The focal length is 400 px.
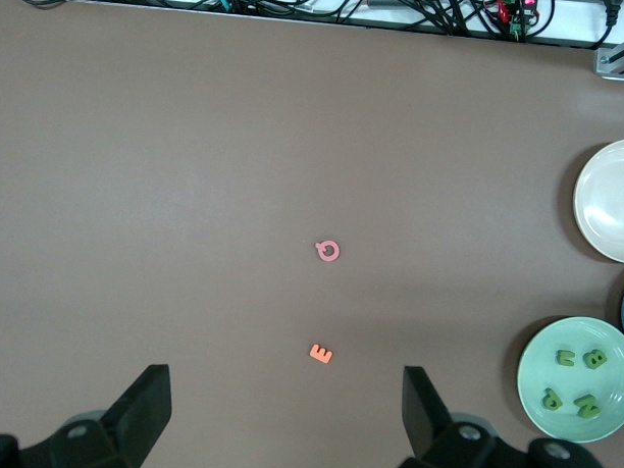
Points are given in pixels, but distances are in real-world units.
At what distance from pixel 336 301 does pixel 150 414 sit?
1.669 feet

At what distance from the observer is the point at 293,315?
2.054ft

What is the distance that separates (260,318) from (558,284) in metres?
0.488

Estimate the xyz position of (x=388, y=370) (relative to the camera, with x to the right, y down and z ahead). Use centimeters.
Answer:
(12.4, 22.0, 63.1)

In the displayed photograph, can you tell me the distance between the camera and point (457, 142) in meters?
0.640

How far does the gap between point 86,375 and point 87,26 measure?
0.550 m

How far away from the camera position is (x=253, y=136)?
0.627 m

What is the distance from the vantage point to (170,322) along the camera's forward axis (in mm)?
618

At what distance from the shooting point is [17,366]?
607 millimetres

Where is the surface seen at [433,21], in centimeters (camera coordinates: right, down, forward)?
(19.4, -33.7, 62.8)

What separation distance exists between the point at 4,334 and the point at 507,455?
739mm

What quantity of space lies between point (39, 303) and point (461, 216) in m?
0.682

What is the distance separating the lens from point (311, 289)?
62.8 centimetres

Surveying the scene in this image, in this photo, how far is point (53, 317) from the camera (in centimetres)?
61.1

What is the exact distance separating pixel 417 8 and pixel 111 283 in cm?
64.5

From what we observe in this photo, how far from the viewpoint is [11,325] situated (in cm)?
60.8

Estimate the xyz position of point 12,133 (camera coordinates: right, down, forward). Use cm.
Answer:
(-46.7, -15.8, 61.3)

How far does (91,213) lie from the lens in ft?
2.019
